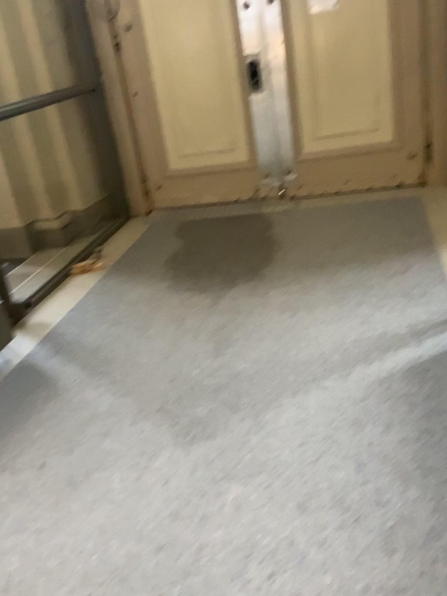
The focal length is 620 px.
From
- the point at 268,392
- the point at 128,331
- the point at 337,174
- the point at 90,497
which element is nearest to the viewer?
the point at 90,497

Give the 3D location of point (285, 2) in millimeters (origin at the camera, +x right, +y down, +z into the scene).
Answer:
(465, -2222, 4620)

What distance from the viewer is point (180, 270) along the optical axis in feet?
13.1

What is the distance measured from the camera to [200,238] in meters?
4.57

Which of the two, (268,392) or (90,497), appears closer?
(90,497)

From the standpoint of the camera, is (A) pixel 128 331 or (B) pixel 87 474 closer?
(B) pixel 87 474

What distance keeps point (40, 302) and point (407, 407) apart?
2.42m

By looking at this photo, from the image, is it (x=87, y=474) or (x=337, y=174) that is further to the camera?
(x=337, y=174)

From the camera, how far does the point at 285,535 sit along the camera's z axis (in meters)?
1.82

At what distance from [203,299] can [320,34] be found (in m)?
2.41

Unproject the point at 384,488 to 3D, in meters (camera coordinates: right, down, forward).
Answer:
(0.50, 0.59, 1.94)

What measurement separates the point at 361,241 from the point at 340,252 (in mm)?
226

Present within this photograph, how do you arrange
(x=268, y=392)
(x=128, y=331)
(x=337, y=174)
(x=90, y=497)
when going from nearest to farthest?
1. (x=90, y=497)
2. (x=268, y=392)
3. (x=128, y=331)
4. (x=337, y=174)

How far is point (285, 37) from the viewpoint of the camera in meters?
4.73

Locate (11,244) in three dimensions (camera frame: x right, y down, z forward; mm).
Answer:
(-1708, -433, 4918)

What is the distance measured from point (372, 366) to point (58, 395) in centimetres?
139

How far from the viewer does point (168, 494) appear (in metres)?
2.05

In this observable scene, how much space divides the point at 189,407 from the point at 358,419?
0.68 metres

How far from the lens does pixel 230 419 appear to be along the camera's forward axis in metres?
2.41

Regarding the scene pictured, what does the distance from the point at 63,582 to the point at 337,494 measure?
857 mm

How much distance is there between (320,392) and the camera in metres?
2.49

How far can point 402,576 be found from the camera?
5.38 feet

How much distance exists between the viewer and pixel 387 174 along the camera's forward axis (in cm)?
491
